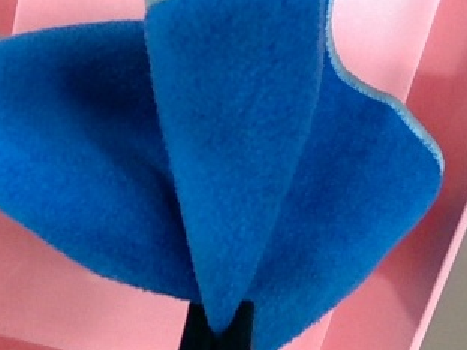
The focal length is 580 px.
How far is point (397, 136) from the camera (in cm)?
17.0
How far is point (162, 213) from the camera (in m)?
0.161
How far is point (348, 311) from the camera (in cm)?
33.8
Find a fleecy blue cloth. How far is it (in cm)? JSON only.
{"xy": [195, 150], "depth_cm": 14.5}
